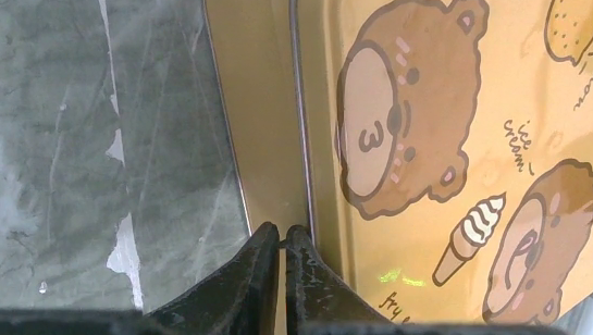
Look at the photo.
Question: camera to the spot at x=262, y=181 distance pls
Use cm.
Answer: 16.2 cm.

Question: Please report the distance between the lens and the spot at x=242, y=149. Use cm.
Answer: 16.7 cm.

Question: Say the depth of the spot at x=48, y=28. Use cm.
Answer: 13.3 cm.

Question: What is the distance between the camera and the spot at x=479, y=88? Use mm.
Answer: 141 mm.

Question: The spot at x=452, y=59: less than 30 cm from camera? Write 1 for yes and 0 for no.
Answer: 1

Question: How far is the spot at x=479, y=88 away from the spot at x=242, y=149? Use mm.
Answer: 80 mm.

